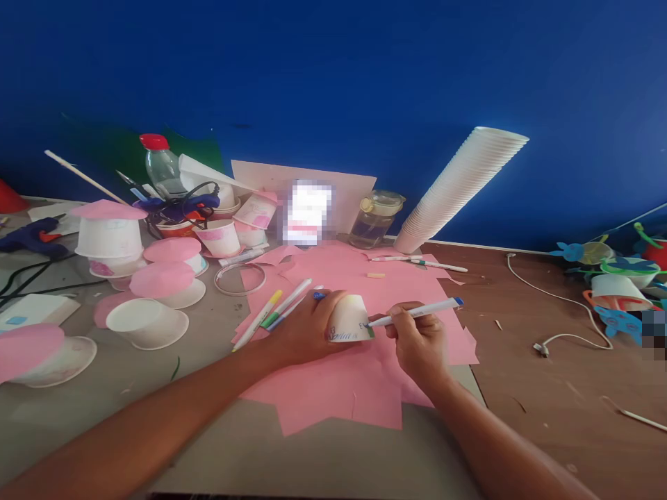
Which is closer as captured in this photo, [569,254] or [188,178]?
[188,178]

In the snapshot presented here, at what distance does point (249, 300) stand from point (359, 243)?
0.273m

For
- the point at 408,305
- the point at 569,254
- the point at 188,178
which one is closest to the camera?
the point at 408,305

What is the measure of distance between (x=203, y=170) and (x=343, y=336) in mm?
389

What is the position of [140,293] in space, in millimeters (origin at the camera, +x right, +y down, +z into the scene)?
(-247, 74, 270)

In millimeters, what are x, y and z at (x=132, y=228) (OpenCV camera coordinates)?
(-274, -39, 288)

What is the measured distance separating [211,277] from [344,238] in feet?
0.959

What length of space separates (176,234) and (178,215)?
0.054 m

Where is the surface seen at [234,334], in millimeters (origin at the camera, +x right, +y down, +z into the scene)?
(-141, 160, 307)

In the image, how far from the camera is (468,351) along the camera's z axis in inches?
13.68

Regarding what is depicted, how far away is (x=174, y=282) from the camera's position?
28.1cm

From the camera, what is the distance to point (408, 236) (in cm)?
46.3

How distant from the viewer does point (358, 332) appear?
0.278 meters

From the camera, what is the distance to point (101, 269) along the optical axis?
0.287 metres

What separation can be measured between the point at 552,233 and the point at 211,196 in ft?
2.292

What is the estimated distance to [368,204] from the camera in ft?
1.289

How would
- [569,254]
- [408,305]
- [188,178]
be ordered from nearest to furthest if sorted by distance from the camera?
[408,305] < [188,178] < [569,254]

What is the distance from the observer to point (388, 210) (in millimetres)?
395

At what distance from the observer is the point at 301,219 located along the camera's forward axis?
463 millimetres

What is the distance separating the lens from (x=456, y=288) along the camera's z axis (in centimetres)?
44.7

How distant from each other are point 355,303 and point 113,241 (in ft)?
1.092
